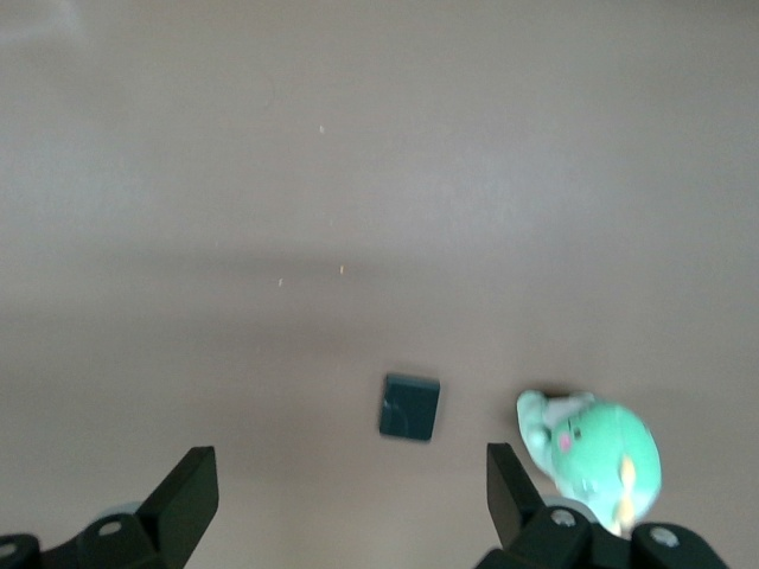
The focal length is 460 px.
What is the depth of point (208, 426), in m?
0.64
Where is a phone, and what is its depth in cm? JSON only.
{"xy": [410, 407], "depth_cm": 61.1}
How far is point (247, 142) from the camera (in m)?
0.58
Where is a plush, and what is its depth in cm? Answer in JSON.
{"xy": [590, 458], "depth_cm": 44.5}
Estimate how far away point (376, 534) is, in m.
0.65
